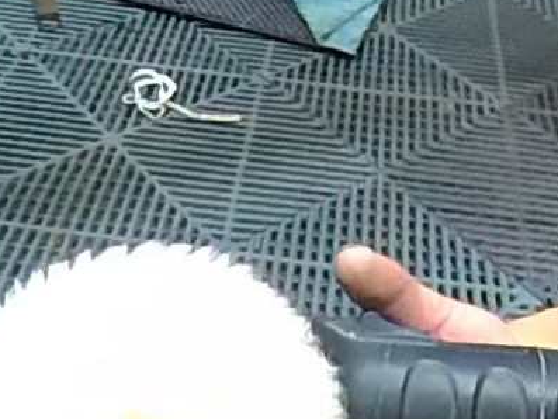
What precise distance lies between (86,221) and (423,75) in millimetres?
441

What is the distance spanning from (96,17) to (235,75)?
0.668 feet

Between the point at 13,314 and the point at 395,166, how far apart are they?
0.681 m

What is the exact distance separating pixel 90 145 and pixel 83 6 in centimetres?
26.1

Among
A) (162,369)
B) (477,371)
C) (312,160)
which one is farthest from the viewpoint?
(312,160)

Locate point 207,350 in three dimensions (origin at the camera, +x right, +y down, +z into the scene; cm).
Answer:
(-2.1, 4.1, 24.6)

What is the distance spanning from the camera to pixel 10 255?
77.1 cm

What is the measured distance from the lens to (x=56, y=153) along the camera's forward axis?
87.4 cm

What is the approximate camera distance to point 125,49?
101.2 centimetres

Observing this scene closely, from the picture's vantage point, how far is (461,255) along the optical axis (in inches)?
31.63

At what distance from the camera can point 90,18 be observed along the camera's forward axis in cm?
104.7

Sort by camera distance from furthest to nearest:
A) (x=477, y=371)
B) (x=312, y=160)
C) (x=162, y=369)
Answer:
(x=312, y=160) > (x=477, y=371) > (x=162, y=369)

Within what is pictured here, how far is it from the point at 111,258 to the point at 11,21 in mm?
857

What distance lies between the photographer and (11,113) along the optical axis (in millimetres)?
911

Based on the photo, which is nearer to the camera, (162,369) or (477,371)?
(162,369)

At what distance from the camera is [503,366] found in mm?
324

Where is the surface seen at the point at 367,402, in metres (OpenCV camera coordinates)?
(0.033, 0.073, 0.320)

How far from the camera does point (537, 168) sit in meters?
0.910

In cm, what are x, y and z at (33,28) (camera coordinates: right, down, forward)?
(-28.6, -21.0, 99.9)

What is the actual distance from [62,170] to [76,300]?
634 millimetres

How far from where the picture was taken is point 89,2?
1.069 meters

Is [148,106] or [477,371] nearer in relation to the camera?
[477,371]

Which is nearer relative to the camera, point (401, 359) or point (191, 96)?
point (401, 359)
